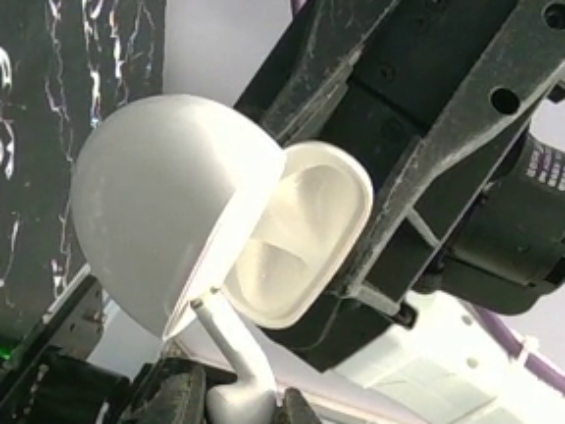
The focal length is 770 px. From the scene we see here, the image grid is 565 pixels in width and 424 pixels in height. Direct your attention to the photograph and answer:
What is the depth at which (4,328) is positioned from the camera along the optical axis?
47.6 centimetres

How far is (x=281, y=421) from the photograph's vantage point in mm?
107

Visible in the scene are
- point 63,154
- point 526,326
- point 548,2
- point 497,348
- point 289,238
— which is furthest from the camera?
point 526,326

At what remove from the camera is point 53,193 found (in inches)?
19.50

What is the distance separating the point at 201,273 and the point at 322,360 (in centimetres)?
25.0

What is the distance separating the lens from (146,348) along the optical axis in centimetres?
72.4

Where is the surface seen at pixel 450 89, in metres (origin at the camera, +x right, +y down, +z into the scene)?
(0.048, -0.035, 0.228)

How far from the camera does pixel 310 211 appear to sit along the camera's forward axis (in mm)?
145

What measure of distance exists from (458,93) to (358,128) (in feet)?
0.123

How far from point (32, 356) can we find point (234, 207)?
1.434 feet

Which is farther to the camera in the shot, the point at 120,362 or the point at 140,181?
the point at 120,362

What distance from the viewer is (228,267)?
14.5 centimetres

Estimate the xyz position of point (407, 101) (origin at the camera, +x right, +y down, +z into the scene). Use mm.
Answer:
(36, -31, 227)

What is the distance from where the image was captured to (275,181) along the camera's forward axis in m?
0.134

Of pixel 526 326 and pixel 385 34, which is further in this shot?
pixel 526 326

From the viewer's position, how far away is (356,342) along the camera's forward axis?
0.364 m

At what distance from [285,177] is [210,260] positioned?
0.021 metres

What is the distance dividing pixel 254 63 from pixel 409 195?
0.480 m

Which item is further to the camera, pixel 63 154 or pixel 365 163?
pixel 63 154

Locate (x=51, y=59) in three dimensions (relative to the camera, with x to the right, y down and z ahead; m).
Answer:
(-0.135, -0.088, 0.452)

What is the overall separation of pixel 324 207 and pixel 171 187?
0.103ft

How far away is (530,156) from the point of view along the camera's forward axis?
1.002ft

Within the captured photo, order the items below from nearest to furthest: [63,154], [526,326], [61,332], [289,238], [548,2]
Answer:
[289,238], [548,2], [63,154], [61,332], [526,326]
